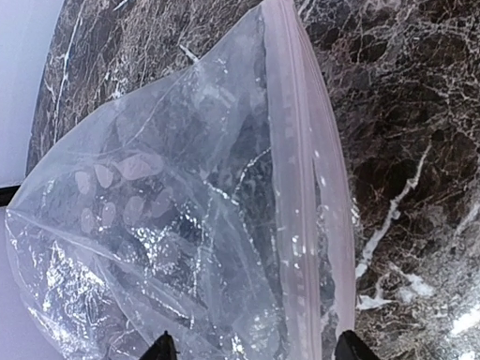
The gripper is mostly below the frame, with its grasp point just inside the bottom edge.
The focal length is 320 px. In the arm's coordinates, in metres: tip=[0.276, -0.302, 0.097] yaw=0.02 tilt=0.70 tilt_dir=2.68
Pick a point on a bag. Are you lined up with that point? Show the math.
Bag: pixel (186, 214)
Where the gripper would land if it went straight down: (347, 269)
Offset right in the image: about -0.107 m
Offset up in the image: about 0.018 m
Image right, in the arm's axes = (cos(yaw), sin(yaw)) = (cos(0.02), sin(0.02)) = (1.000, 0.020)
Image up, in the arm's axes = (-sin(yaw), cos(yaw)) = (-0.020, 1.000)
Move = offset right * image right + offset up * image up = -0.107 * (1.000, 0.020) + 0.018 * (-0.020, 1.000) = (-0.107, 0.016) m
Target = tip + move = (0.276, -0.302) + (-0.107, 0.016) = (0.169, -0.286) m
Distance to move = sqrt((-0.107)^2 + 0.016^2) = 0.108 m
Lined up (within 0.02 m)? 0.108 >= 0.02, so no
